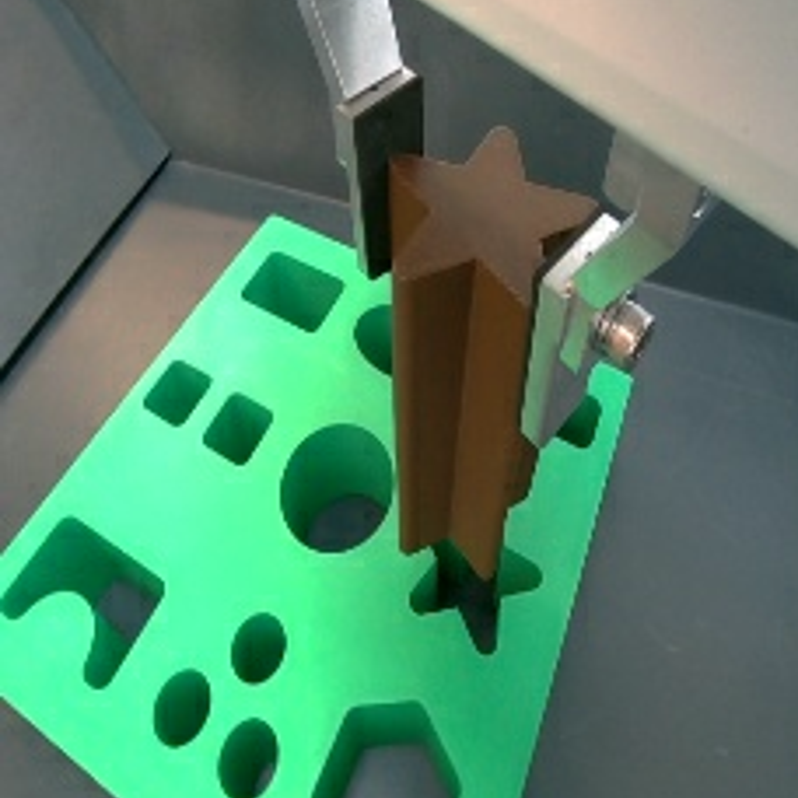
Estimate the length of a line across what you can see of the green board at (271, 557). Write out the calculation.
Actual size ~ 22.8 cm
Endpoints: (73, 467), (548, 683)
Size in the image = sqrt((548 - 73)**2 + (683 - 467)**2) = 522 px
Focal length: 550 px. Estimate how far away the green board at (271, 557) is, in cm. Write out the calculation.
Distance from the camera = focal length * actual size / size in the image = 550 * 22.8 / 522 = 24.0 cm
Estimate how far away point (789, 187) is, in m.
0.06
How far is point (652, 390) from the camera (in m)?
0.34
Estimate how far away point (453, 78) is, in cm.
35.8
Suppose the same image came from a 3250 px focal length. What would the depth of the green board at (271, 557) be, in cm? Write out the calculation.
Distance from the camera = focal length * actual size / size in the image = 3250 * 22.8 / 522 = 142.0 cm
